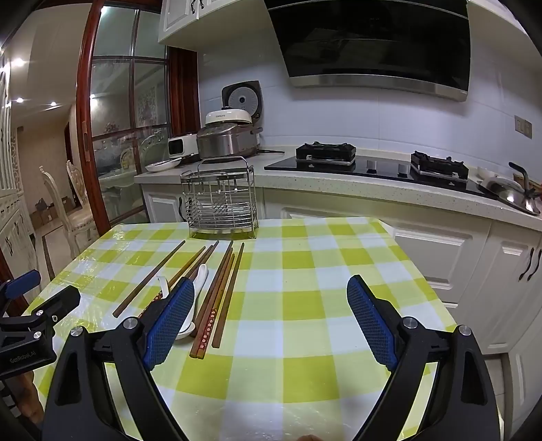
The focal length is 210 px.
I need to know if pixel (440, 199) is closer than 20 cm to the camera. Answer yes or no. No.
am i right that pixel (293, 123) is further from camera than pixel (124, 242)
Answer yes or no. Yes.
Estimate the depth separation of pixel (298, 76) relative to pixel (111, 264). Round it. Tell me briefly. About 50 cm.
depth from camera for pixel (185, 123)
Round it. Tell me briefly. The depth is 135 cm.
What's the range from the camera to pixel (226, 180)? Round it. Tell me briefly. It's 42 cm away.
